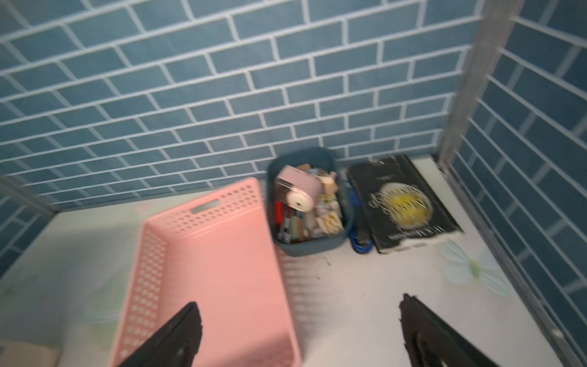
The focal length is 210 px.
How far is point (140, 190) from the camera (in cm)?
64.2
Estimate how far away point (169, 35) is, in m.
0.371
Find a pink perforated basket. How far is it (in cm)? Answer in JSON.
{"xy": [206, 257], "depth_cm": 44.9}
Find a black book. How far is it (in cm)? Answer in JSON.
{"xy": [408, 217], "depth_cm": 40.9}
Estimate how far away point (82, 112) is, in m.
0.471
